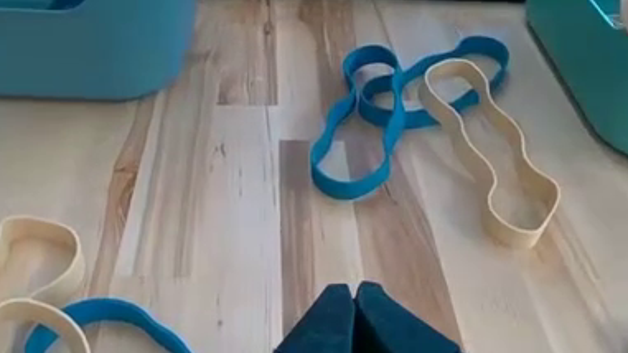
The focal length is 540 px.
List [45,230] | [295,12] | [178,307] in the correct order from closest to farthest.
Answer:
[178,307] → [45,230] → [295,12]

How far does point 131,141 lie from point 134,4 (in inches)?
3.34

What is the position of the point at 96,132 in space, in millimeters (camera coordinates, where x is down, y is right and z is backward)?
(-29, -145, -356)

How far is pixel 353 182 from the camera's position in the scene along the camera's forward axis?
317mm

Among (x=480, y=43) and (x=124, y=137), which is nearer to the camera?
(x=124, y=137)

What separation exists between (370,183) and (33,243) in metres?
0.190

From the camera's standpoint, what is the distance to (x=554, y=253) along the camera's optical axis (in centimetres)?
30.3

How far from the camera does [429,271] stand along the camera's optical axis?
0.288 meters

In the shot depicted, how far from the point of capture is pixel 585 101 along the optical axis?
394 millimetres

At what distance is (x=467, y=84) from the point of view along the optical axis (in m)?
0.417

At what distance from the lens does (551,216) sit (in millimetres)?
324

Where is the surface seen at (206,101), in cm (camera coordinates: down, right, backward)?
(-5.4, -7.8, -39.1)

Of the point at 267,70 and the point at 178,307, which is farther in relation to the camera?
the point at 267,70

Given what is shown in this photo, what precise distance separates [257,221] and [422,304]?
102mm

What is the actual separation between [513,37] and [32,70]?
39.3 centimetres

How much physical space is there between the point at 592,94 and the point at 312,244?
0.235m

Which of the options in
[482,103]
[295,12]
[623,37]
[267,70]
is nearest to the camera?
[623,37]

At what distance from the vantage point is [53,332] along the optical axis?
0.237 metres

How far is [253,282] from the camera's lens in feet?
0.899

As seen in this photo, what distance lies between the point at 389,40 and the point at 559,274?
259mm

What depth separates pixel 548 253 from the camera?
303mm

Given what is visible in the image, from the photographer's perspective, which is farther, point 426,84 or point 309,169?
point 426,84

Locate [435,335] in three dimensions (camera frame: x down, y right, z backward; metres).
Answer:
(0.024, 0.018, -0.079)
